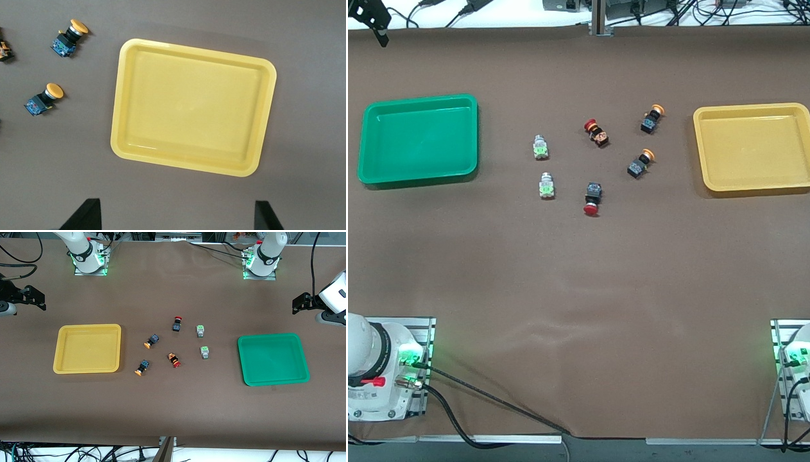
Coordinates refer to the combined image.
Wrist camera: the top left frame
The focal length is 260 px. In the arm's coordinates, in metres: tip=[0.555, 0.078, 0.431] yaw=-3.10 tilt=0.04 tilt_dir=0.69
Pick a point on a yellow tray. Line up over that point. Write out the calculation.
Yellow tray: pixel (193, 107)
Where the gripper would land: (197, 110)
Error right in the image ≈ -0.009 m
Error up in the image ≈ 0.007 m
Image right, in the arm's axes = (cos(yaw), sin(yaw)) = (cos(-3.10), sin(-3.10)) = (-0.999, -0.042)
Image up, in the arm's axes = (-sin(yaw), cos(yaw)) = (0.042, -0.999)
Move = error right × image right + error up × image up = -0.009 × (-0.999, -0.042) + 0.007 × (0.042, -0.999) = (0.009, -0.007) m
New position = tip + move = (0.555, 0.078) + (0.009, -0.007) = (0.564, 0.071) m
Length of the move = √(0.009² + (-0.007)²) = 0.011 m
Lined up before moving (within 0.02 m)? 0.011 < 0.02, so yes
